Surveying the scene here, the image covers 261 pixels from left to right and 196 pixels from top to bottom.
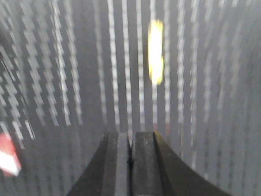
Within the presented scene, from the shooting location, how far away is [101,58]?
265 mm

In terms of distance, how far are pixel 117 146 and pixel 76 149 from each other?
215 millimetres

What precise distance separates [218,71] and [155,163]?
8.21 inches

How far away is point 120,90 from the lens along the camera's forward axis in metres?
0.27

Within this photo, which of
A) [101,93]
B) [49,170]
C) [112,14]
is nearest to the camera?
[112,14]

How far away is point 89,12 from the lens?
254mm

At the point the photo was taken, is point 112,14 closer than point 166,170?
No

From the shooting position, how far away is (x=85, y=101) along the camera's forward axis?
28.0 cm

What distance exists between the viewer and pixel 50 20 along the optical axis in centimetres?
25.7

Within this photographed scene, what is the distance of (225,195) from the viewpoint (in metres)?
0.06

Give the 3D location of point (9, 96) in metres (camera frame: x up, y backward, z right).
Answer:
(0.002, -0.281, -0.154)

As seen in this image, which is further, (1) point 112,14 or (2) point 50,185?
(2) point 50,185

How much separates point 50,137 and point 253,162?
0.887 feet

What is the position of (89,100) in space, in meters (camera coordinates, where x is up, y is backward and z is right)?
(-0.003, -0.279, -0.052)

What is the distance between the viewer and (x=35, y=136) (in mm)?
294

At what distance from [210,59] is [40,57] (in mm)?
205

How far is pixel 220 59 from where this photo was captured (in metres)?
0.26

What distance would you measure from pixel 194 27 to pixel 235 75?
0.08 metres

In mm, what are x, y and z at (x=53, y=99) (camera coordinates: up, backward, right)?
(-2, -280, -98)

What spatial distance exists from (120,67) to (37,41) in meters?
0.10

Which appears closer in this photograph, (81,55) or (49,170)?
(81,55)

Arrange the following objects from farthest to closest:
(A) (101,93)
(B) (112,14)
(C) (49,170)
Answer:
(C) (49,170), (A) (101,93), (B) (112,14)

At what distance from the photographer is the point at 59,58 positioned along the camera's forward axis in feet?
0.87
